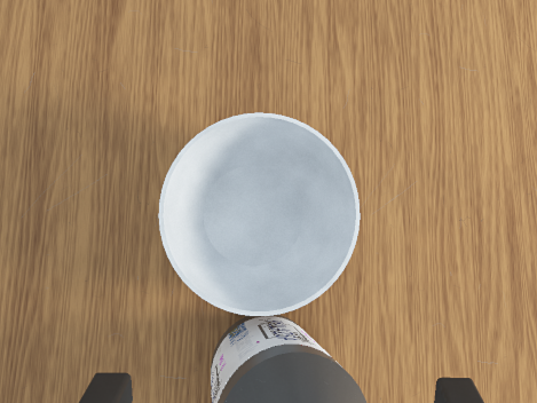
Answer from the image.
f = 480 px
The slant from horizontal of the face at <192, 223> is 56°.
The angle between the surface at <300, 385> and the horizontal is 56°.
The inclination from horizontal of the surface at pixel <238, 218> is 0°.
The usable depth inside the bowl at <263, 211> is 1.9 inches.
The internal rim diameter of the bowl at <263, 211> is 4.3 inches.
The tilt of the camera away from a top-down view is 8°.
